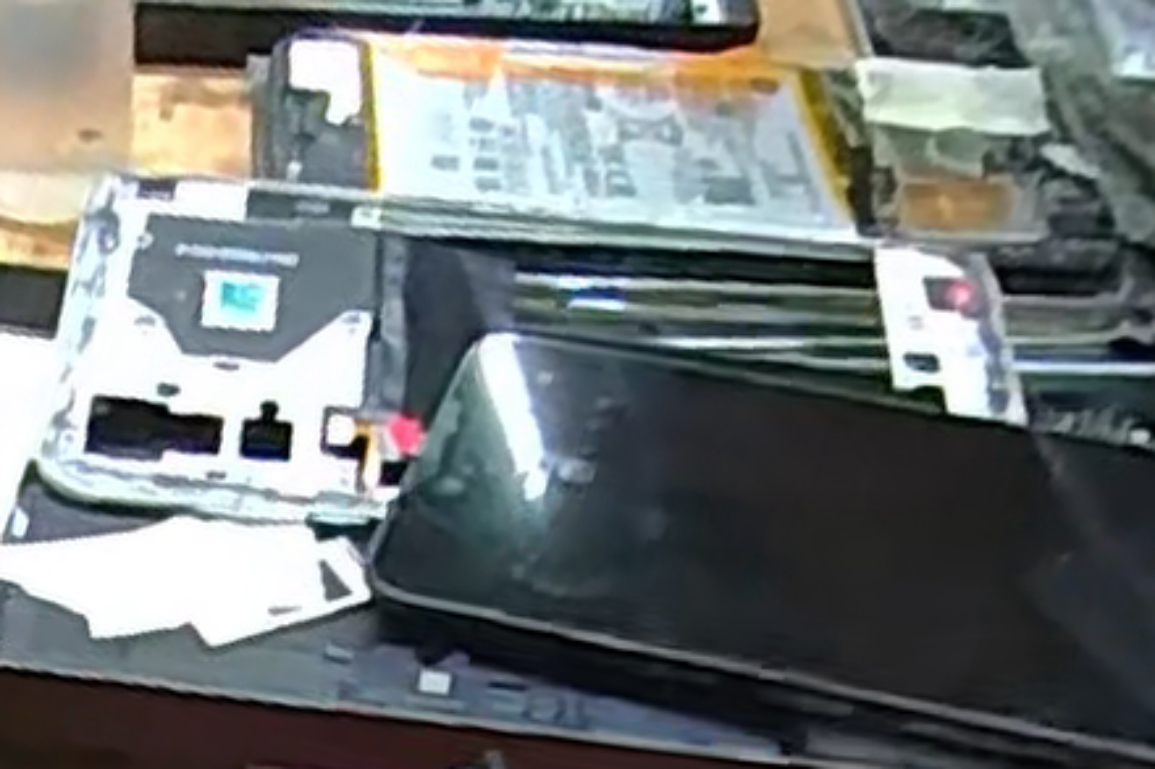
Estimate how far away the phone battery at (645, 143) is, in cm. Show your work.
Edge pixels: (373, 121), (834, 161)
Physical size ≈ 9.1 cm
Size in the image = √((834 − 373)² + (161 − 121)²) = 463 px
Focal length ≈ 1920 px
Depth = focal length × physical size ÷ size in the image = 1920 × 9.1 ÷ 463 = 37.7 cm
